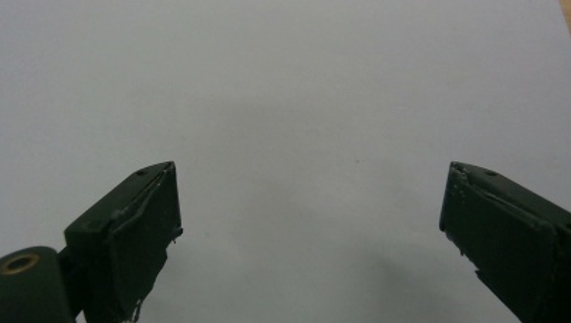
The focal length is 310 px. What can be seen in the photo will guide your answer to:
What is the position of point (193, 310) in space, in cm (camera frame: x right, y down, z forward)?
(-3.3, 5.4, 11.0)

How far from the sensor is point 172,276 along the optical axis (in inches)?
4.58

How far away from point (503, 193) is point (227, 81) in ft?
0.460

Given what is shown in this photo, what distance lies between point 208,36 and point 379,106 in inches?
4.47

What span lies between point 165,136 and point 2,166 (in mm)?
75

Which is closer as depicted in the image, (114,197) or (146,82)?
(114,197)

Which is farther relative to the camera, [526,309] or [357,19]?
[357,19]

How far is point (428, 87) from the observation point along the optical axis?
173 millimetres

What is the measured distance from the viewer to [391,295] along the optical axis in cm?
11.5

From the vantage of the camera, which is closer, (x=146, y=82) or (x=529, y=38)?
(x=146, y=82)

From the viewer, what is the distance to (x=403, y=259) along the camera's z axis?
12.2 centimetres

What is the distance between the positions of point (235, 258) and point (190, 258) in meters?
0.018

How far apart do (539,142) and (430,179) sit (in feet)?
0.212

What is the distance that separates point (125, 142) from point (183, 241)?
61 millimetres

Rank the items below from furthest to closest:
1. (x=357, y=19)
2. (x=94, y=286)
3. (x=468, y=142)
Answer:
(x=357, y=19) → (x=468, y=142) → (x=94, y=286)

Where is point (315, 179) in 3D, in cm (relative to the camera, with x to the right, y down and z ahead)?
(1.3, 0.8, 14.0)

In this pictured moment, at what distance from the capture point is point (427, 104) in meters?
0.166

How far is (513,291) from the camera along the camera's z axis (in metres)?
0.068

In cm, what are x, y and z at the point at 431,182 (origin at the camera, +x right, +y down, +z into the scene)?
(6.6, 0.9, 14.0)

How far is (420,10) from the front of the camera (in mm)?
212

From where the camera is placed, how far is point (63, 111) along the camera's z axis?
0.159 metres

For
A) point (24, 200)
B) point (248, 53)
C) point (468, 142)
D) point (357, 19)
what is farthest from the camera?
point (357, 19)

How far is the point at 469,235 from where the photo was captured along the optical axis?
0.267ft
